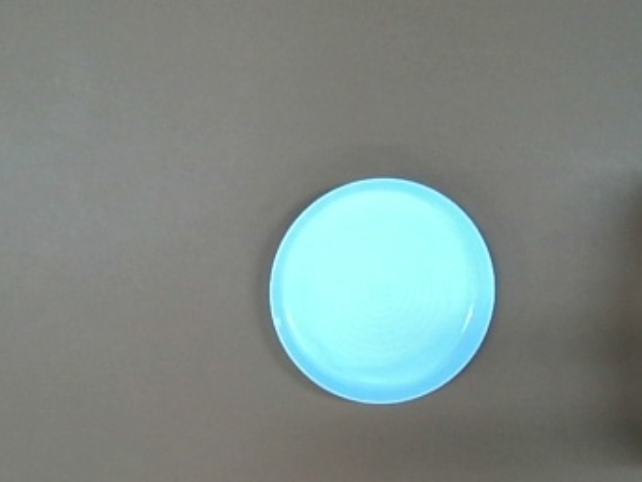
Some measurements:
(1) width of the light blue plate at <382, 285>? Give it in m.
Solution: 0.185
